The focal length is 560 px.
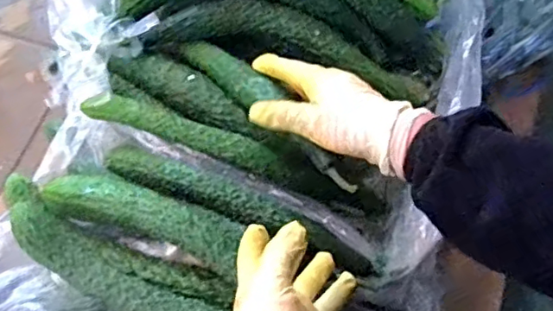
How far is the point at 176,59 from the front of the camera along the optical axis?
0.599 metres

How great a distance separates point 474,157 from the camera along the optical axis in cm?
40.3

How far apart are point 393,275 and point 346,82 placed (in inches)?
7.19

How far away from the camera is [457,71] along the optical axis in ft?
1.816

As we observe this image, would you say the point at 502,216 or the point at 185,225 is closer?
the point at 502,216

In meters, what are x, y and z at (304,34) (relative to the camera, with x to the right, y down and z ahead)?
(0.029, -0.126, 0.589)

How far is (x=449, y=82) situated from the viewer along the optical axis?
561 millimetres

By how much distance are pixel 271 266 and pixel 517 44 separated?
51.5cm

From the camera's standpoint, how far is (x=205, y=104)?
1.860 feet

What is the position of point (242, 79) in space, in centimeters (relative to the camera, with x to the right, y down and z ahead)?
(-3.3, -7.4, 54.6)

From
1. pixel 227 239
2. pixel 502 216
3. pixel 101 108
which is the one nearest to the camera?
pixel 502 216

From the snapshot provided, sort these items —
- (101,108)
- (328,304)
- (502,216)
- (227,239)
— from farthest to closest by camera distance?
(101,108), (227,239), (328,304), (502,216)

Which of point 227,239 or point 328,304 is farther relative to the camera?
point 227,239

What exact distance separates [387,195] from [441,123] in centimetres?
20.0

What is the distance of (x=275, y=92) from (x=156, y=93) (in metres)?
0.133

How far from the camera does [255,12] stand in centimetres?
58.8

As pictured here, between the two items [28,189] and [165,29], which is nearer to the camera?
[28,189]

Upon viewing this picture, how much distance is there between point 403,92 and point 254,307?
316 mm

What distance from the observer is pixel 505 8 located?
2.229 ft

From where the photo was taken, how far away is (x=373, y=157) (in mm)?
456

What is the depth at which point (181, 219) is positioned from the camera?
47.9 cm

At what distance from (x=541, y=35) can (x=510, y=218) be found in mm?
445

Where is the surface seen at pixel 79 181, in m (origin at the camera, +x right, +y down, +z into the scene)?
(-0.182, 0.024, 0.517)
